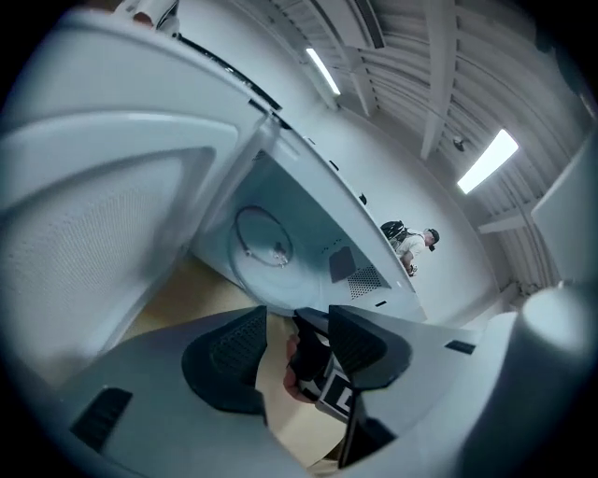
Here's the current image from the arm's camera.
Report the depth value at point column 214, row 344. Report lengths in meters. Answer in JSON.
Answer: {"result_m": 0.046}
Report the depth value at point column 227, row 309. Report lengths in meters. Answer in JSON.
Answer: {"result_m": 0.219}
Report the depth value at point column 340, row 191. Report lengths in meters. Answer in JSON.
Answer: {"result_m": 0.135}
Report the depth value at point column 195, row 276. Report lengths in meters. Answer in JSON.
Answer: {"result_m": 0.208}
